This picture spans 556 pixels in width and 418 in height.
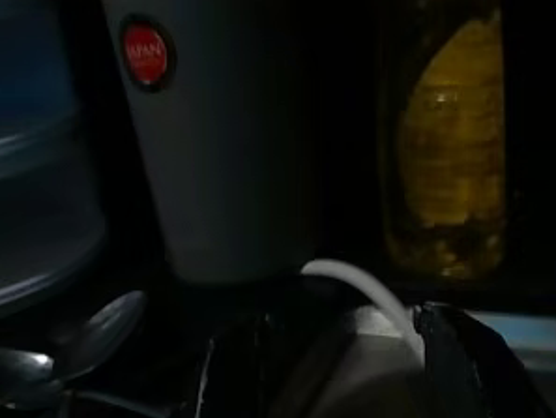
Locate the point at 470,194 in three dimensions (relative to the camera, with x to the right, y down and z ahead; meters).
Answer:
(0.120, -0.010, 0.468)

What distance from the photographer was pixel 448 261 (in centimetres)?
48.4

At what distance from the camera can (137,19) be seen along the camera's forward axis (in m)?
0.45

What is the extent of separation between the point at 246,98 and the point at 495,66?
147 millimetres

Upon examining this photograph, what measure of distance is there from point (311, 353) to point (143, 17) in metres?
0.22

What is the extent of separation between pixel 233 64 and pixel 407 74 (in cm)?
10.7

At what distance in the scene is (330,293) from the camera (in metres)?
0.48

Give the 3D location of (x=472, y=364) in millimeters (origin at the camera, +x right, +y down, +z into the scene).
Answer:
(23, 18, 87)

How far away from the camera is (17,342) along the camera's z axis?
466 mm

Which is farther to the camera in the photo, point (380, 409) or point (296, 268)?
point (296, 268)

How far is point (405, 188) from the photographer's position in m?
0.49

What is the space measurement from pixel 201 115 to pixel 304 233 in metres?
0.11

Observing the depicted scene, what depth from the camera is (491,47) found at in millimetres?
435

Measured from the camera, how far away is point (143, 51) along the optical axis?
0.45 metres

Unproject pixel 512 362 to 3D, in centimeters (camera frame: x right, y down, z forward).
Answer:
(2.8, 1.8, 8.9)

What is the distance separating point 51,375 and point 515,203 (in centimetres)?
32.0

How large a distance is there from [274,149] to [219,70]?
0.197 ft

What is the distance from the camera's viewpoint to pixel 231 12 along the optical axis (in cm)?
43.7

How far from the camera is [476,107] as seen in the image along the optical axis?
44.9 centimetres

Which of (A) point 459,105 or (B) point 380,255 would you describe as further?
(B) point 380,255

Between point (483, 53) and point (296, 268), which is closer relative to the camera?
point (483, 53)
